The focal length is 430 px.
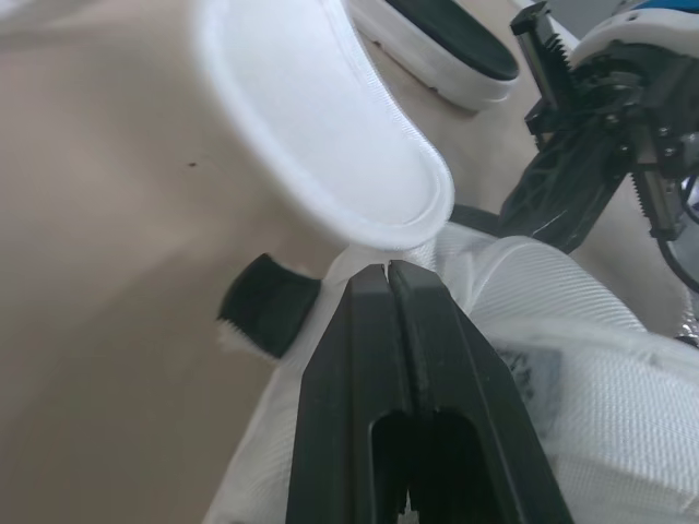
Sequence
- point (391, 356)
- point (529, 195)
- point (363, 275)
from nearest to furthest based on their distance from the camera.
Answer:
point (391, 356) < point (363, 275) < point (529, 195)

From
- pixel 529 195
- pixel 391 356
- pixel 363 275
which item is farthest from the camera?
pixel 529 195

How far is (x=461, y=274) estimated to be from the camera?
110 millimetres

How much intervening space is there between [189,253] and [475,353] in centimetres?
10.3

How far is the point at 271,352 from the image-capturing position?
9.9 cm

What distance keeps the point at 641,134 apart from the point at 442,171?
8.7 centimetres

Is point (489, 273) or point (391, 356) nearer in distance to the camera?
point (391, 356)

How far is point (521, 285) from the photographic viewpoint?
0.106m

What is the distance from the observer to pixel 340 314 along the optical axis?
0.238ft

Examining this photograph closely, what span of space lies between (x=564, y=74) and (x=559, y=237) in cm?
7.6

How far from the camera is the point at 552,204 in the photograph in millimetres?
157

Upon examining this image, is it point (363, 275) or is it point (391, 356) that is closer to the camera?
point (391, 356)

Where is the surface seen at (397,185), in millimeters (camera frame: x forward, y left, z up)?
(121, -12, 20)

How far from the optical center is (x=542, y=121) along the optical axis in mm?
197

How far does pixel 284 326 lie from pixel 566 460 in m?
0.061

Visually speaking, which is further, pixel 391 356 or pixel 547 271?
pixel 547 271

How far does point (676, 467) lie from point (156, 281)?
0.419 feet

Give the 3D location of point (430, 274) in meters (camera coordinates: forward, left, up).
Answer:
(0.089, -0.016, -0.003)

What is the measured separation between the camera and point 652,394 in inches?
2.99

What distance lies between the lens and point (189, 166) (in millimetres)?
159

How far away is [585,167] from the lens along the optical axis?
6.43 inches

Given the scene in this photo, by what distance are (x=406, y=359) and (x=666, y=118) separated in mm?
156

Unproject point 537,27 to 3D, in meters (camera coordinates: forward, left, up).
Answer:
(0.163, -0.070, 0.087)
